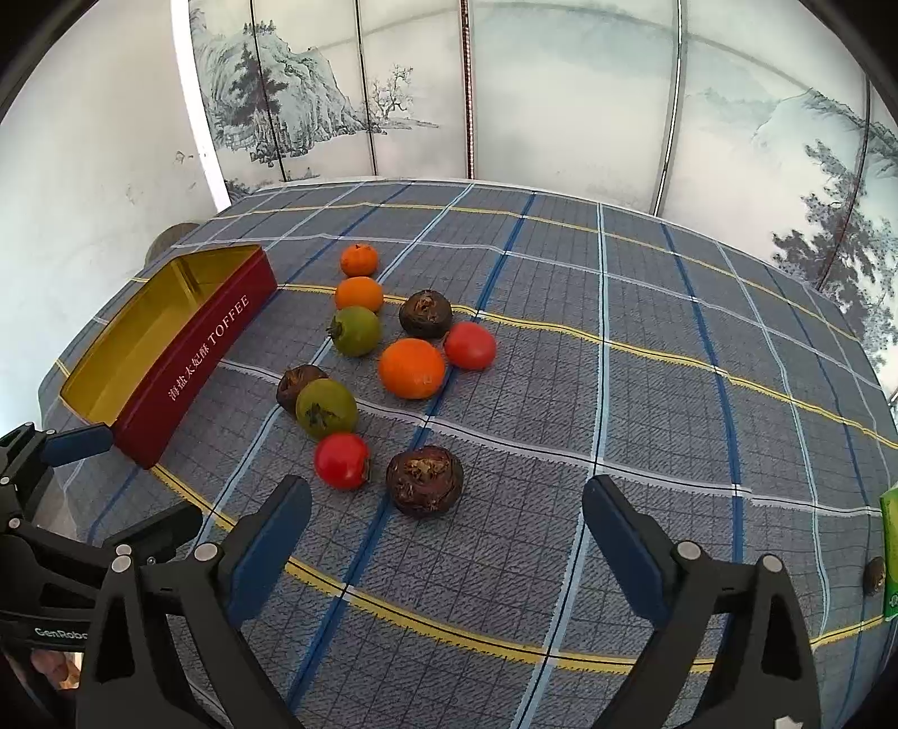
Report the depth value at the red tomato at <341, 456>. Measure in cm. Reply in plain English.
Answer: From where the picture was taken, the red tomato at <341, 456> is about 16.8 cm away.
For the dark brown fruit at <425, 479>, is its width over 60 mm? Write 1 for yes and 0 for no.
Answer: 0
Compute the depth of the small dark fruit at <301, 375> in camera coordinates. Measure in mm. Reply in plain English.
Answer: From where the picture was taken, the small dark fruit at <301, 375> is about 210 mm away.
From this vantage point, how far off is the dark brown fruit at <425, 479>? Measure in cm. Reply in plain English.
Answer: The camera sees the dark brown fruit at <425, 479> at a depth of 16.1 cm.
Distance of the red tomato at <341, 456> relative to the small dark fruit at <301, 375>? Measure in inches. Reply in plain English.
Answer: The vector from the small dark fruit at <301, 375> to the red tomato at <341, 456> has a length of 2.8 in.
